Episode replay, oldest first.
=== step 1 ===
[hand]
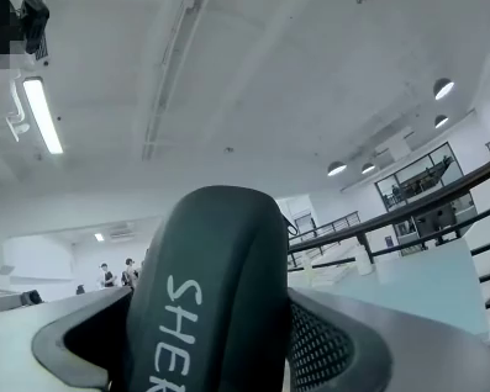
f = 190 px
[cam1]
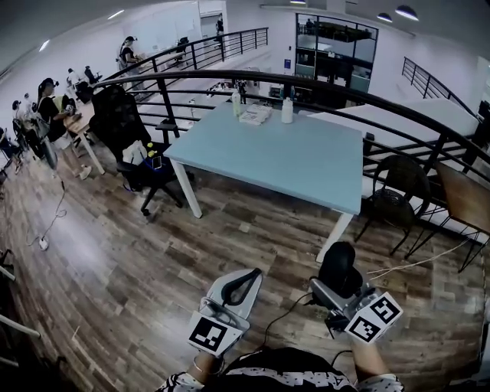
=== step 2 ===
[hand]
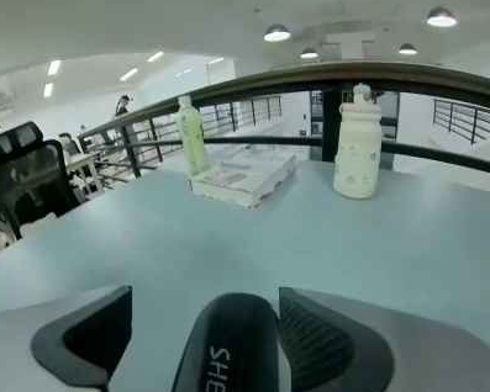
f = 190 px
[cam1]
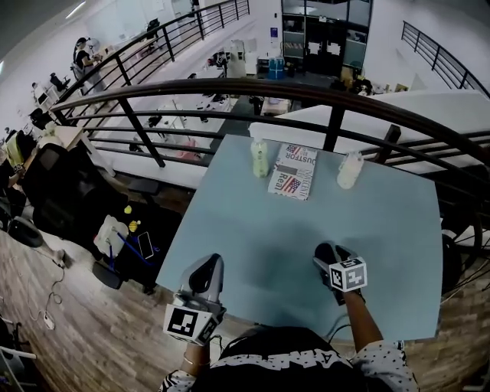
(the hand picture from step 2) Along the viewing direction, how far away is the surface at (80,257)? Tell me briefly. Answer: Depth: 0.24 m.
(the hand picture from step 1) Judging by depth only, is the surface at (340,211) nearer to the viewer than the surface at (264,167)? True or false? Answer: False
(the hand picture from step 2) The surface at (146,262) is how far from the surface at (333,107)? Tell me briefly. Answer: About 0.65 m apart.
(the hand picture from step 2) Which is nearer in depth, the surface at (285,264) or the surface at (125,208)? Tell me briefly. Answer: Going with the surface at (285,264).
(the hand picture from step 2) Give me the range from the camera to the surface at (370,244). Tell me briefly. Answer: About 0.24 m from the camera.
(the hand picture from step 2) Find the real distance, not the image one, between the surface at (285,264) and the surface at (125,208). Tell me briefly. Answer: approx 0.38 m
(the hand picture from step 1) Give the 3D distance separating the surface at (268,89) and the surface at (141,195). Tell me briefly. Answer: Somewhere around 3.30 m.
